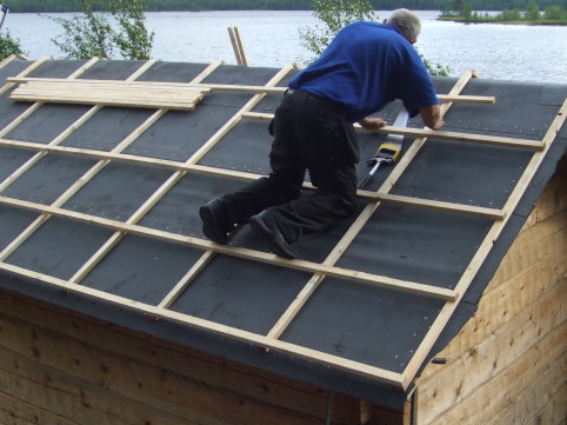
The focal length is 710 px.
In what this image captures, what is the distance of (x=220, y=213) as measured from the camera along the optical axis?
173 inches

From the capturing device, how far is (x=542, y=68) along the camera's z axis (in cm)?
2793

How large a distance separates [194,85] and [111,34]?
17781mm

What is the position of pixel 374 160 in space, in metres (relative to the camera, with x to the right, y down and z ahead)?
(0.60, -0.34, 4.71)

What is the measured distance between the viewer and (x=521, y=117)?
4601mm

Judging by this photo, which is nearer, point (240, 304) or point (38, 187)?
point (240, 304)

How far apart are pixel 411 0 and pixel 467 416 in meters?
43.9

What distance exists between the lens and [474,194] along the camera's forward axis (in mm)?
4178

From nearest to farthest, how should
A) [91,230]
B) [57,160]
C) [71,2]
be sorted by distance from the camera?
[91,230]
[57,160]
[71,2]

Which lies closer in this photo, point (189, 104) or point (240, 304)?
point (240, 304)

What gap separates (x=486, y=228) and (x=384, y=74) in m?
1.18

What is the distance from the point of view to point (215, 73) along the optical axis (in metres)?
6.66

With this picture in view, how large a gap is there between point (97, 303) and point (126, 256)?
412 mm

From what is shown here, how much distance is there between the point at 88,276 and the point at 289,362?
1725 millimetres

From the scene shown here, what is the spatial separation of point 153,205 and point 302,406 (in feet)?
5.87

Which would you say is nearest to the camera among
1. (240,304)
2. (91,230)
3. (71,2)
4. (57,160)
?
(240,304)

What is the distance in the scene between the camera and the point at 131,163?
5.73 metres

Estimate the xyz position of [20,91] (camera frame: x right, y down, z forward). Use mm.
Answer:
(-2743, -1265, 7381)

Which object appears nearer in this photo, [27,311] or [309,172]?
[309,172]

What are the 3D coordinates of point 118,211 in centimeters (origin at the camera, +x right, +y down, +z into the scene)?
(-121, -1, 519)

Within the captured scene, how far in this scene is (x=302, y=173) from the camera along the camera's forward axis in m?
4.67

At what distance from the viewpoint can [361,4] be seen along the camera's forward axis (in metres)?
18.0

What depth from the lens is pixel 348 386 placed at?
3416 millimetres
